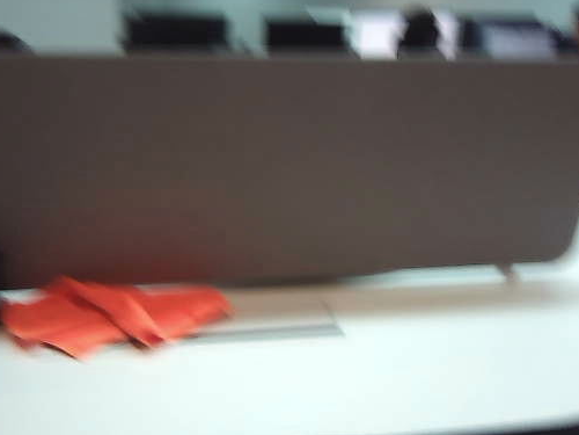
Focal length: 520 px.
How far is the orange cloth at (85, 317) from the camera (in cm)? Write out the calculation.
Real size ≈ 26.0 cm
Edges: (0, 312), (200, 326)
Apparent size = √((200 - 0)² + (326 - 312)²) = 200 px
Depth = focal length · real size / apparent size = 520 · 26.0 / 200 = 67.6 cm
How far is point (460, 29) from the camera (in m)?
2.899
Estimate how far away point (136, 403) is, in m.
0.554
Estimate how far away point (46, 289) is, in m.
0.747
